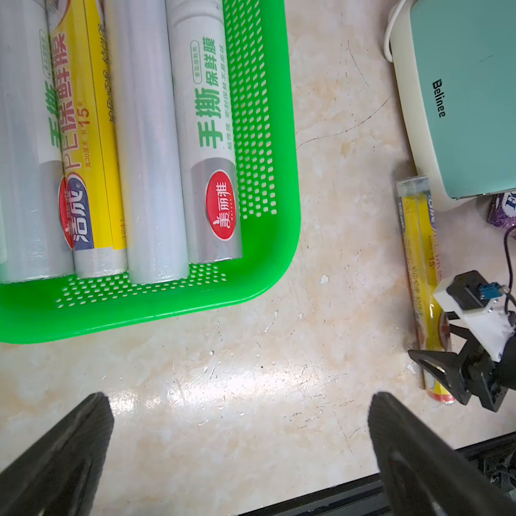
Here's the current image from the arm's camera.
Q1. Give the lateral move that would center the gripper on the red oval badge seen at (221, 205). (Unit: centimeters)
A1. left by 1.2 cm

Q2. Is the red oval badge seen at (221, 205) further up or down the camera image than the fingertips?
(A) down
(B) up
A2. B

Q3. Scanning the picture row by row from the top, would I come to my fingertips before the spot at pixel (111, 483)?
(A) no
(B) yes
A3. B

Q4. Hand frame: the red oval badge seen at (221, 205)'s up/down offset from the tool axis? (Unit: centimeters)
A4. up by 1.2 cm

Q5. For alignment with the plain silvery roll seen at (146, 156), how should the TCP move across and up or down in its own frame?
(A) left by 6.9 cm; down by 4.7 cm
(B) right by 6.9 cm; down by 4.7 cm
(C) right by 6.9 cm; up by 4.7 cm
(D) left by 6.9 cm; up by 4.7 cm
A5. D

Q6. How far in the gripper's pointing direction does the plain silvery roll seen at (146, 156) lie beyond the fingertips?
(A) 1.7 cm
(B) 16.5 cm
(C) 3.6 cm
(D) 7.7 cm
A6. B

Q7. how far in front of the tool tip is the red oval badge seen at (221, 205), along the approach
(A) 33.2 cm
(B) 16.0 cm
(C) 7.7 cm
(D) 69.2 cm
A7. B

